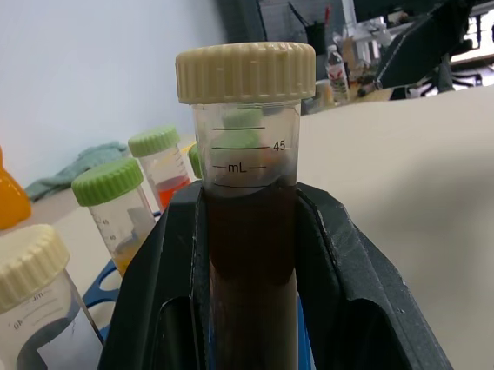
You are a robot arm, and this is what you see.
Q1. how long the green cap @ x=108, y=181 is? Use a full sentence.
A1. The actual length of the green cap @ x=108, y=181 is close to 32 mm.

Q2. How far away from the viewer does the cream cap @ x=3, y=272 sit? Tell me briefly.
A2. The depth of the cream cap @ x=3, y=272 is 96 mm.

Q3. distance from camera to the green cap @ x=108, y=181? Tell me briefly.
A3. The depth at the green cap @ x=108, y=181 is 161 mm.

